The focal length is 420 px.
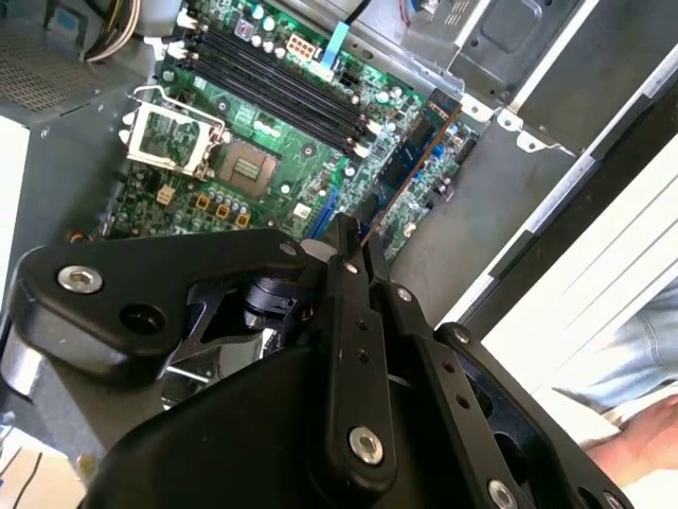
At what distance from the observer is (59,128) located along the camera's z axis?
0.718 feet

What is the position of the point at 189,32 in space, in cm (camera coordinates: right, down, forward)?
(-10.2, -15.1, 28.4)

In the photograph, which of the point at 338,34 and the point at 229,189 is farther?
the point at 229,189

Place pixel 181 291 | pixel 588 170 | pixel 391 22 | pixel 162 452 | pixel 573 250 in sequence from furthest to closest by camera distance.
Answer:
1. pixel 573 250
2. pixel 391 22
3. pixel 588 170
4. pixel 181 291
5. pixel 162 452

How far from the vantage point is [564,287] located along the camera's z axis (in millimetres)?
452

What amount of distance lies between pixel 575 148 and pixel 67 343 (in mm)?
227

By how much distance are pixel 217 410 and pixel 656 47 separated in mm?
275

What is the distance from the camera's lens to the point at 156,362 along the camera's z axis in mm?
66

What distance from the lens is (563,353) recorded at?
20.39 inches

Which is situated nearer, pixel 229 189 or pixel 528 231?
pixel 528 231

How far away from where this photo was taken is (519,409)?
0.313 ft

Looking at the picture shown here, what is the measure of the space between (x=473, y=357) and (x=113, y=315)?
0.084 meters

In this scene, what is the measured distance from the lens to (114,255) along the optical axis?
7.8cm

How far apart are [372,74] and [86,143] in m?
0.204

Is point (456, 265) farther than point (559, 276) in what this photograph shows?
No

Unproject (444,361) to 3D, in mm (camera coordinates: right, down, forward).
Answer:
(24, 24, 93)

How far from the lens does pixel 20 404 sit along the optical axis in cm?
7.4

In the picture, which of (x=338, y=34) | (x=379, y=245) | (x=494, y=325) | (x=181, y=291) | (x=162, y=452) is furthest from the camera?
(x=338, y=34)

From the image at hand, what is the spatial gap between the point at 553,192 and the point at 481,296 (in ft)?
0.221

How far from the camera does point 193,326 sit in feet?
0.297

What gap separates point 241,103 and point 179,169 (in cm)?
7.3

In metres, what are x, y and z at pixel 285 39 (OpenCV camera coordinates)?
(-0.038, -0.154, 0.300)

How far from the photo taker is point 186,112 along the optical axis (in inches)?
12.62
